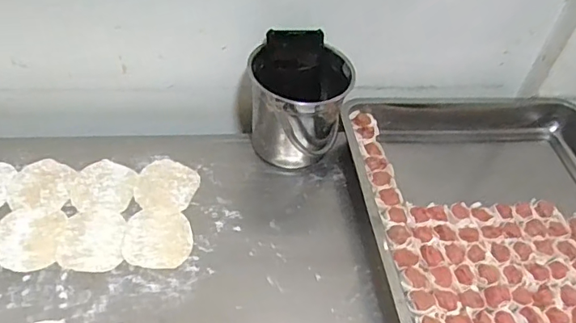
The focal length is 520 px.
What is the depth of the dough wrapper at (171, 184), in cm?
67.1
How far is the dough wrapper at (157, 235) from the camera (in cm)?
61.2
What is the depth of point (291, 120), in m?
0.634
